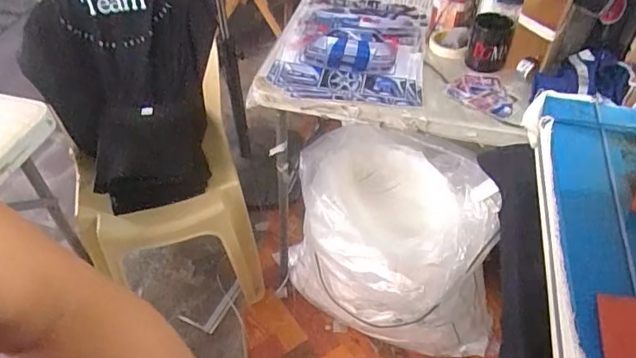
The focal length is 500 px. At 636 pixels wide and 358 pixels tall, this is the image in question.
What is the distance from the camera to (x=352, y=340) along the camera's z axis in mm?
1495

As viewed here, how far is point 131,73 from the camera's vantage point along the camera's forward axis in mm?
1390

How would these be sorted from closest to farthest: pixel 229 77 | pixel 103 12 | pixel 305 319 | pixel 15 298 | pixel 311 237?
pixel 15 298 → pixel 311 237 → pixel 103 12 → pixel 305 319 → pixel 229 77

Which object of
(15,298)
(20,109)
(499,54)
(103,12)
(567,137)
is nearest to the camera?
(15,298)

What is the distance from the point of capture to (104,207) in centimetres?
122.9

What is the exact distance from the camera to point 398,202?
1435mm

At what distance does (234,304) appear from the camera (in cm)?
159.5

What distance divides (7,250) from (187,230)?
3.188ft

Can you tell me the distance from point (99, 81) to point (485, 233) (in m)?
1.072

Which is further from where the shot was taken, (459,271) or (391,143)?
(391,143)

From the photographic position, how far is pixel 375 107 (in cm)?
101.5

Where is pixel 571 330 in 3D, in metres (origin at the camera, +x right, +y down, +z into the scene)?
(0.188, 0.113, 0.362)

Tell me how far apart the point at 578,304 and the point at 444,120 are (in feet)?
2.137

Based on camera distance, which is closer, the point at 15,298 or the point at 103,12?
the point at 15,298

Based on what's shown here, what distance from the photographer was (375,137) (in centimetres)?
136.8

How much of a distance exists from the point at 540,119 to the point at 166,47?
1.130m

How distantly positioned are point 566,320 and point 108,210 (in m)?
1.113

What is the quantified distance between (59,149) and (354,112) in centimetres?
176.7

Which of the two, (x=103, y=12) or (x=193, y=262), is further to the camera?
(x=193, y=262)

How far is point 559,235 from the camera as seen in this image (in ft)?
1.421

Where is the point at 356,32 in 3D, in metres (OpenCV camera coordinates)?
(0.096, -0.361, 1.234)

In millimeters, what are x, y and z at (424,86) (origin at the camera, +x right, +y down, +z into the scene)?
(238, -207, 1109)

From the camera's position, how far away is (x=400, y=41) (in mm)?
1219
